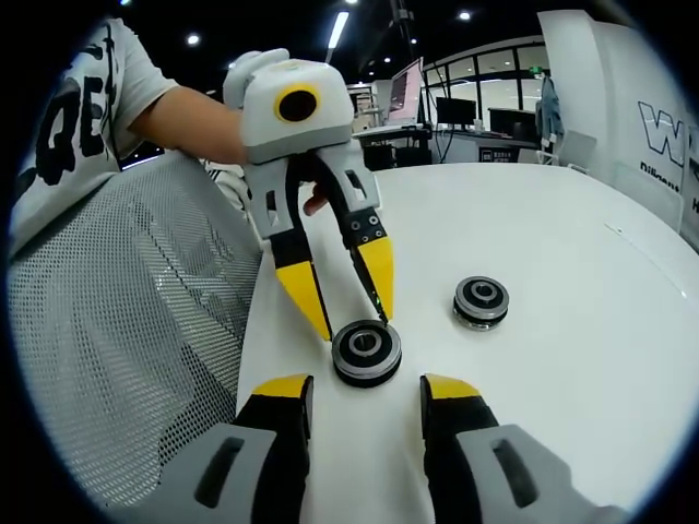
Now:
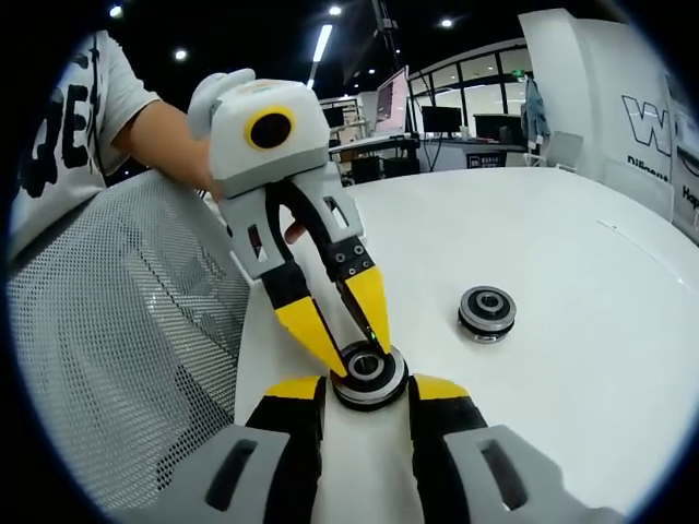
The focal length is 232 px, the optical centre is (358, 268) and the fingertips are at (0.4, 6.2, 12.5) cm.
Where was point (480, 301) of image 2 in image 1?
[474, 290]
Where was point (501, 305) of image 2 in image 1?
[495, 294]
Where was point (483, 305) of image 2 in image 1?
[477, 294]
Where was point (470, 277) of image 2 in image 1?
[469, 268]
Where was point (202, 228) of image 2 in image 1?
[214, 210]
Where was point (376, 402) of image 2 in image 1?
[372, 377]
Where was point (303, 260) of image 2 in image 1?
[319, 242]
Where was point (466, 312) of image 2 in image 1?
[461, 300]
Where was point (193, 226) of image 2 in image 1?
[205, 208]
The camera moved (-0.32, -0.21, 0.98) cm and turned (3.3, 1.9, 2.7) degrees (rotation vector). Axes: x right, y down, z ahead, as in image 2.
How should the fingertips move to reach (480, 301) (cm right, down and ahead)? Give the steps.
Same point in image 1: (474, 290)
Lens distortion: too large to triangulate
Depth by eye ≈ 14.0 cm
Right of the camera ≈ 8.2 cm
Down from the camera ≈ 2.2 cm
Offset = (right, down, depth) - fingertips = (8.2, 2.2, 14.0) - (0.4, 6.2, 12.5) = (7.8, -4.0, 1.5) cm
Between the fingers? no
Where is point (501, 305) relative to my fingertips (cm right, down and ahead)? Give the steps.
Same point in image 1: (495, 294)
Lens distortion: too large to triangulate
Depth by eye ≈ 13.3 cm
Right of the camera ≈ 9.6 cm
Down from the camera ≈ 2.4 cm
Offset = (right, down, depth) - fingertips = (9.6, 2.4, 13.3) - (0.4, 6.2, 12.5) = (9.2, -3.8, 0.8) cm
Between the fingers? no
